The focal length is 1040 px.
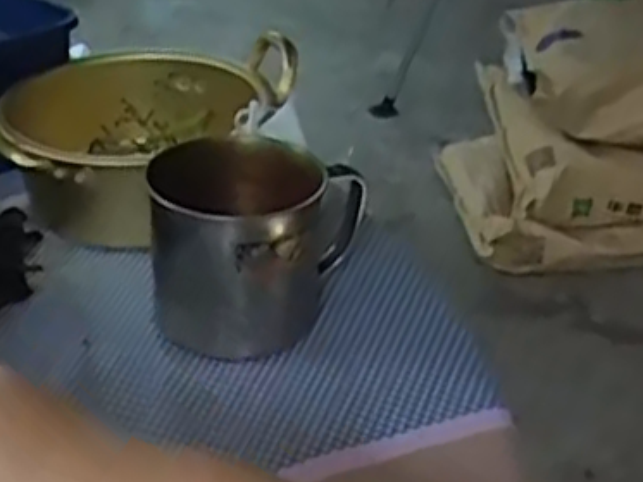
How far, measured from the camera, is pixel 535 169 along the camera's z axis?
216.0cm

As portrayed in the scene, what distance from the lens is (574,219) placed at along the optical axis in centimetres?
217.6

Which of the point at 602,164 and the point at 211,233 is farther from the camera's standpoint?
the point at 602,164

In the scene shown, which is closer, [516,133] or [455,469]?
[455,469]

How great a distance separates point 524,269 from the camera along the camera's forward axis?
7.110ft

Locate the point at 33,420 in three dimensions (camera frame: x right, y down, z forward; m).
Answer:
(-0.095, 0.059, 0.337)

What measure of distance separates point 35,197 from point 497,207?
5.728ft

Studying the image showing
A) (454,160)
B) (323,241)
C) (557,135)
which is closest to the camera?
(323,241)

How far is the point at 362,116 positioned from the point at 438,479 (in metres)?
2.517

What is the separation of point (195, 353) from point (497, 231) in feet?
5.523

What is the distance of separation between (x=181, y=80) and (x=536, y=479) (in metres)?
1.095

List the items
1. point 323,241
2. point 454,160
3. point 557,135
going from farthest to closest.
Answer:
1. point 454,160
2. point 557,135
3. point 323,241

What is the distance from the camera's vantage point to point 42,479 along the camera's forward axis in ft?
1.072

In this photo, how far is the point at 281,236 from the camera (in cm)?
52.6

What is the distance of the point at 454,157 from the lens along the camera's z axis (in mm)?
2416

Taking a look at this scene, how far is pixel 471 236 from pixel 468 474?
1.780m

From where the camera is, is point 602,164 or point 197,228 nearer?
point 197,228

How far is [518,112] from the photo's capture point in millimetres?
2346

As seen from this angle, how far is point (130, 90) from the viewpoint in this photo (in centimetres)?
70.4

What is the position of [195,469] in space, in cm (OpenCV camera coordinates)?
(-4.1, 7.5, 33.8)

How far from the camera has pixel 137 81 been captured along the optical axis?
705 millimetres

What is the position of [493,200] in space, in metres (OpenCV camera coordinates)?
(0.378, -0.089, 2.309)

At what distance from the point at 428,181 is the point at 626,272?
531mm
